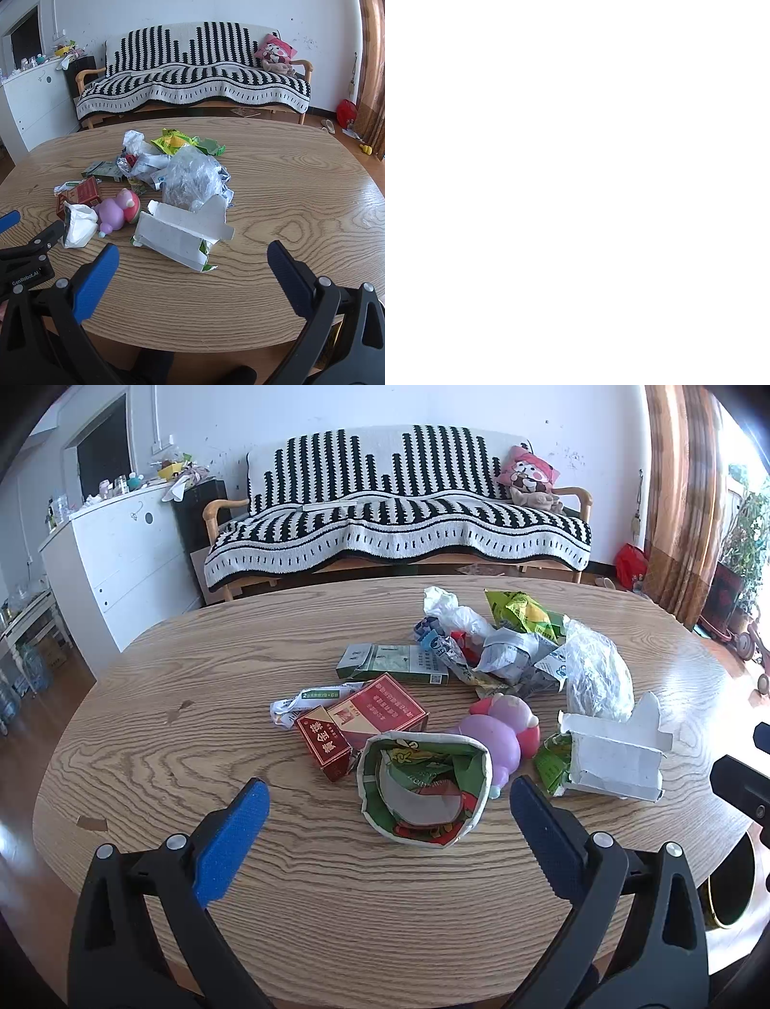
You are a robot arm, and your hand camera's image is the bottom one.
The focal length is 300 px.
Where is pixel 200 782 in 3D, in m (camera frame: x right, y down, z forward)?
(-0.160, 0.074, 0.209)

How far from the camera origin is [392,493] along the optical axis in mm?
1234

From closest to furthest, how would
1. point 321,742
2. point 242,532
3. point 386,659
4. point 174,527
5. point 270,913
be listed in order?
1. point 270,913
2. point 321,742
3. point 386,659
4. point 242,532
5. point 174,527

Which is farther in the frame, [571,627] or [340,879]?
[571,627]

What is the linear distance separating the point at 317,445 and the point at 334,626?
146.1 centimetres

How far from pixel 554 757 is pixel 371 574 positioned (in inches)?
59.93

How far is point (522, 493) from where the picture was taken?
1101mm

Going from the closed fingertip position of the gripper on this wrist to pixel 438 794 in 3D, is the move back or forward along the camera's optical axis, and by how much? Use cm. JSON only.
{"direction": "forward", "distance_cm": 2.8}

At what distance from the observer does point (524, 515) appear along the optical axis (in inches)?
36.24

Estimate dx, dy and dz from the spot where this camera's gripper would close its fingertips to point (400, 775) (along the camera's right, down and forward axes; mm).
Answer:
(8, 11, 35)

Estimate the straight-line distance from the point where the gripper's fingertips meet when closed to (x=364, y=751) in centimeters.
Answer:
5.6

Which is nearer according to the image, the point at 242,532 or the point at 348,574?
the point at 242,532

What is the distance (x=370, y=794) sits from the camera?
18.3 cm

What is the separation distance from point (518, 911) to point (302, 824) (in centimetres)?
15.5

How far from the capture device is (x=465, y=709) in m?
0.254

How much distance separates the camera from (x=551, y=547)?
0.956 meters

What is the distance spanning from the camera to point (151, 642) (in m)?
0.409

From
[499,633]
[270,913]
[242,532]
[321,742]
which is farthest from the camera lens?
[242,532]

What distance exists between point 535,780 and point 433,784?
9.5 centimetres

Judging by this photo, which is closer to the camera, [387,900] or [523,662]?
[387,900]

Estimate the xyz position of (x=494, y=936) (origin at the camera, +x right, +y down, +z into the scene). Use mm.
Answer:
(63, 141, 121)

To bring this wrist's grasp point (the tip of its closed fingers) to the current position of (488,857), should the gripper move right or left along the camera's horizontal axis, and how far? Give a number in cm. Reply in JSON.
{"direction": "right", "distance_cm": 6.5}

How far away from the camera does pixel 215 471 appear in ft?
3.836

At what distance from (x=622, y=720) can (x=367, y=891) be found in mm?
233

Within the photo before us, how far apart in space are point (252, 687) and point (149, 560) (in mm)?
1427

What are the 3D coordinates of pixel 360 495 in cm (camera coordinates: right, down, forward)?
(-13.2, -101.0, 123.6)

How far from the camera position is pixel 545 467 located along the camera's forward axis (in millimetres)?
1053
